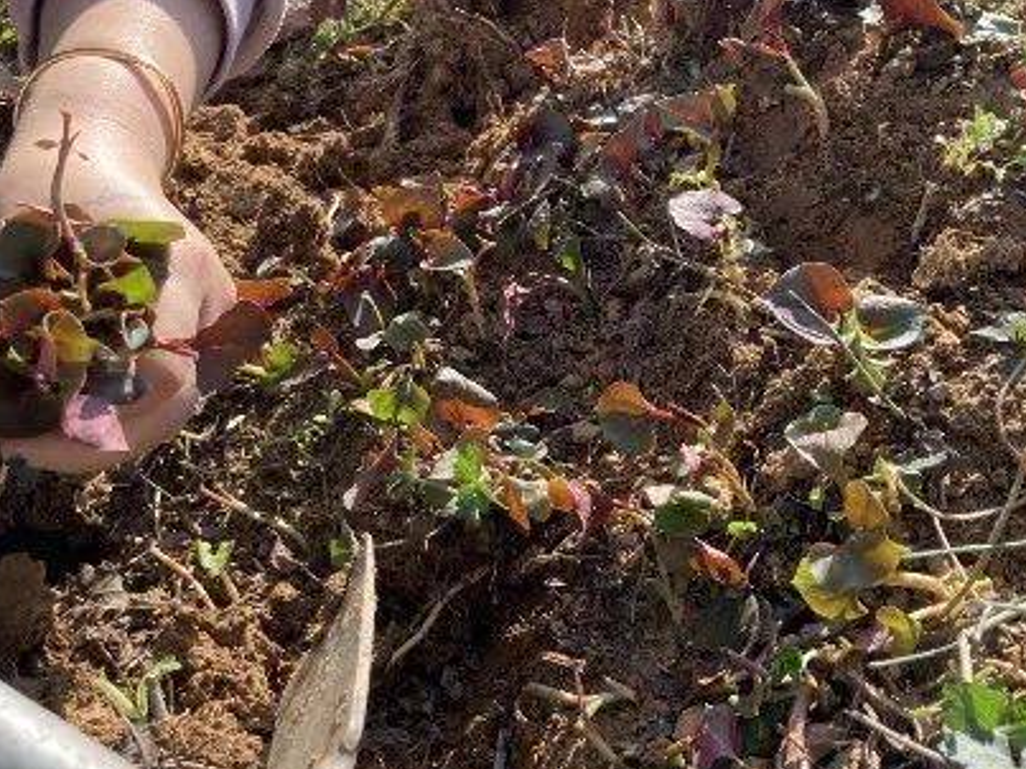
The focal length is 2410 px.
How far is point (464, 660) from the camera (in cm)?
92.7
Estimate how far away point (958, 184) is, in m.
0.99
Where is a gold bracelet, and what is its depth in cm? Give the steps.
Position in the image: (136, 72)
Endpoints: (44, 62), (184, 115)
Span in the image = sqrt((184 - 44)**2 + (115 - 62)**2) = 150 px
Real span ~ 6.0 cm
Depth = focal length * real span / span in the image = 2410 * 6.0 / 150 = 96.4 cm
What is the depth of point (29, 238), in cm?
82.1
